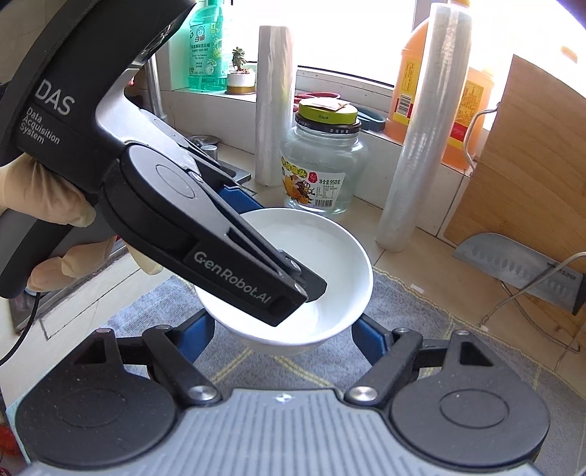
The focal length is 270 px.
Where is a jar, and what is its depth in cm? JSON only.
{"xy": [324, 154], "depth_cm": 29.6}
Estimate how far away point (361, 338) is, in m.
0.124
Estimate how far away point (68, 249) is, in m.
0.100
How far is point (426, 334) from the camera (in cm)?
23.8
